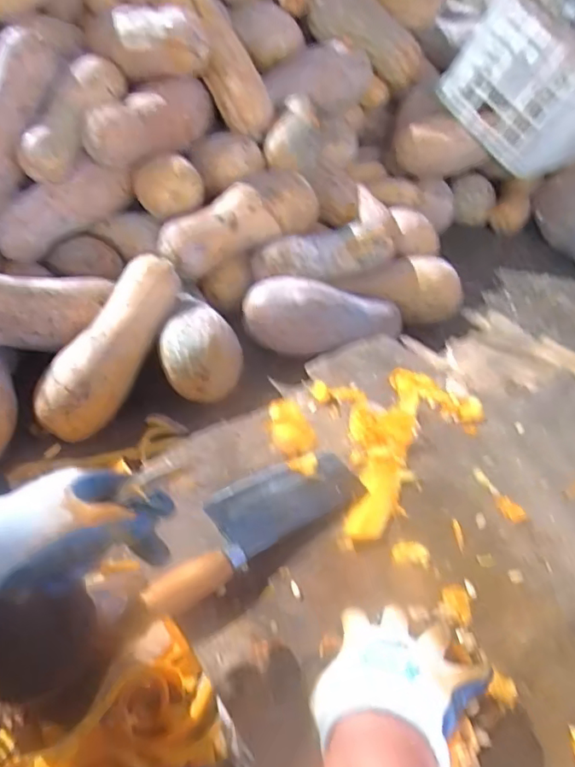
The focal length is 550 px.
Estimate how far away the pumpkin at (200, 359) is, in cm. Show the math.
Opposite edges: (200, 301), (200, 404)
Real size ~ 21.2 cm
Apparent size = 404 - 301 = 103 px
Distance = focal length * real size / apparent size = 550 * 21.2 / 103 = 113.2 cm
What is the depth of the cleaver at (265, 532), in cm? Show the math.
Opposite edges: (142, 599), (346, 464)
Real size ~ 25.4 cm
Apparent size = sqrt((346 - 142)**2 + (599 - 464)**2) = 245 px
Distance = focal length * real size / apparent size = 550 * 25.4 / 245 = 57.0 cm
